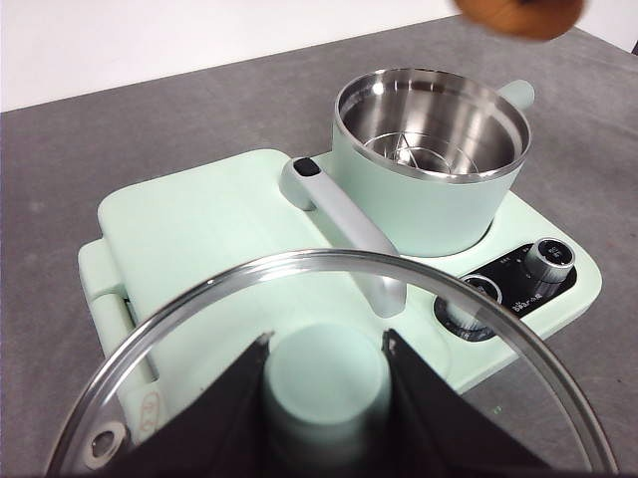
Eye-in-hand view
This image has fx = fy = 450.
camera range to the surface at (262, 15):
67 centimetres
dist the steamer at (429, 149) to the surface at (511, 49):
48 centimetres
farther object (the surface at (112, 150) | the steamer at (429, 149)):
the surface at (112, 150)
the surface at (376, 199) camera range:
35 centimetres
line length the surface at (112, 150) to the surface at (376, 199):
35 centimetres
the surface at (166, 168) ↔ the surface at (171, 338) distance:
29 centimetres
the surface at (565, 168)–the surface at (262, 15) distance:
47 centimetres
depth of the surface at (511, 49):
78 centimetres
